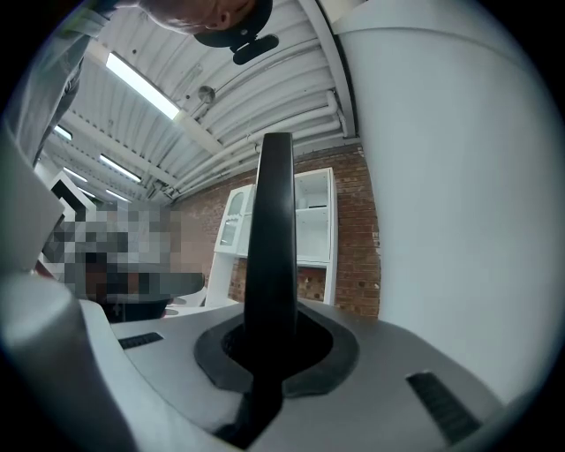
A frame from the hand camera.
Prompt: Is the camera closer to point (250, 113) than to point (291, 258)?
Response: No

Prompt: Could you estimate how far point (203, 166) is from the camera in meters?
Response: 1.83 meters

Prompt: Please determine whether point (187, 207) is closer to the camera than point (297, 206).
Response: No

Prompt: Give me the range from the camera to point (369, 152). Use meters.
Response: 0.91 meters

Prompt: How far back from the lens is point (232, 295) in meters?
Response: 1.24 meters

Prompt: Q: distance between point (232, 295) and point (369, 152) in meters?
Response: 1.85 meters

